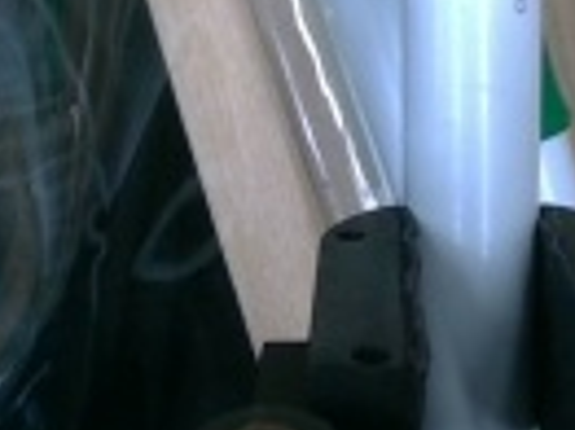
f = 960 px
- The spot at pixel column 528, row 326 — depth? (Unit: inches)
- Roughly 4.0 inches from the viewpoint.
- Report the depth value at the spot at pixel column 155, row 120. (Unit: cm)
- Maybe 18.8 centimetres.
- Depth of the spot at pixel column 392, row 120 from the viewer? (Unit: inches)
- Roughly 6.1 inches.
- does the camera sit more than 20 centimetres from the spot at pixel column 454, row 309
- nope
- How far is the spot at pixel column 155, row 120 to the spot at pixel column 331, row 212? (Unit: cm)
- Approximately 4.0 centimetres.
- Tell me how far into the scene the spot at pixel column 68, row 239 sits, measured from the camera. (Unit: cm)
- It's about 20.6 centimetres away.
